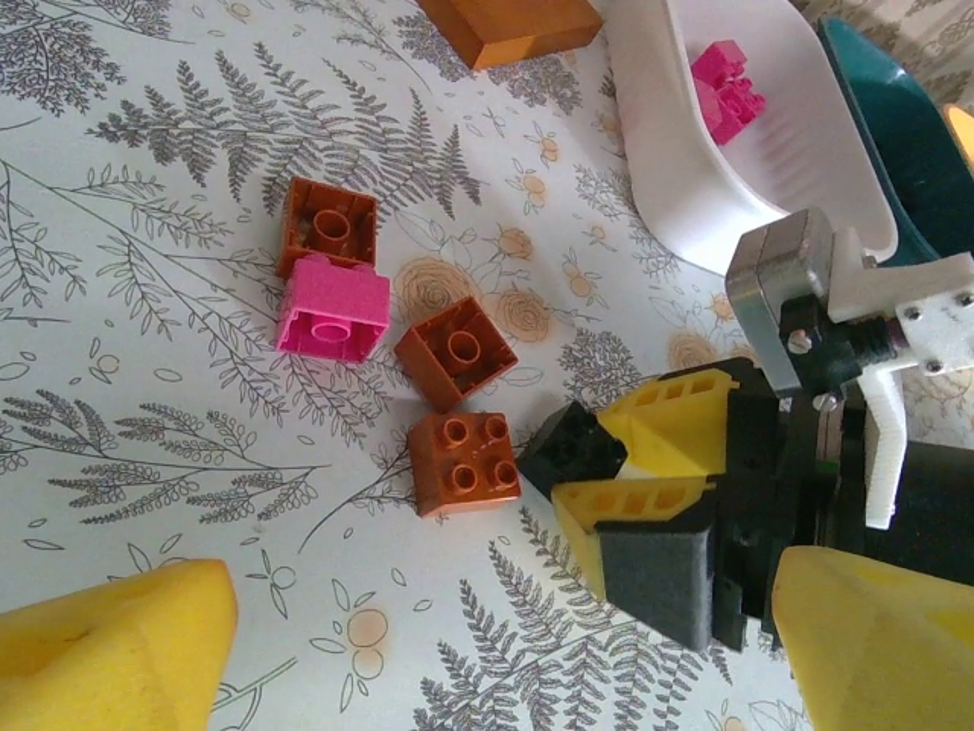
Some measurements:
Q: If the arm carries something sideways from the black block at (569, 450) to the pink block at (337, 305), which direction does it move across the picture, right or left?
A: Left
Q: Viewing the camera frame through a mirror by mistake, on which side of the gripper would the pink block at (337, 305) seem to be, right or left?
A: Right
